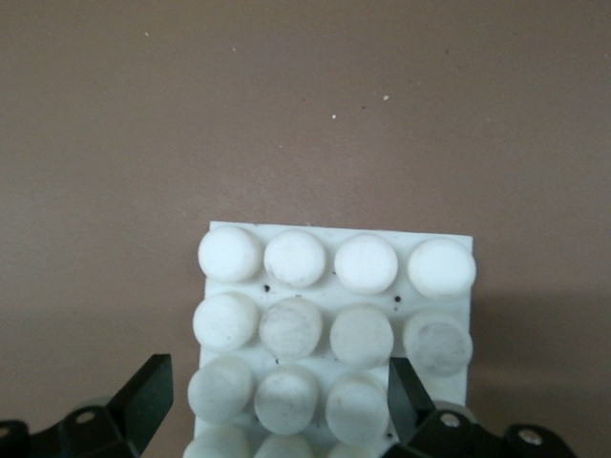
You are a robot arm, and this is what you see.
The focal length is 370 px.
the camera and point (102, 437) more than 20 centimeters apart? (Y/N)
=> N
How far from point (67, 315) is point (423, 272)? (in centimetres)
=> approximately 19.4 centimeters
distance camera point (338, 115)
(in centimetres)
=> approximately 19.1 centimeters
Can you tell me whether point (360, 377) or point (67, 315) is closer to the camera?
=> point (360, 377)
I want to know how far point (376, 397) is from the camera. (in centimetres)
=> approximately 15.4 centimeters
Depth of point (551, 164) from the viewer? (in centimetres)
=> approximately 17.3 centimeters
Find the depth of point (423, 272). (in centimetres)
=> approximately 15.3 centimeters
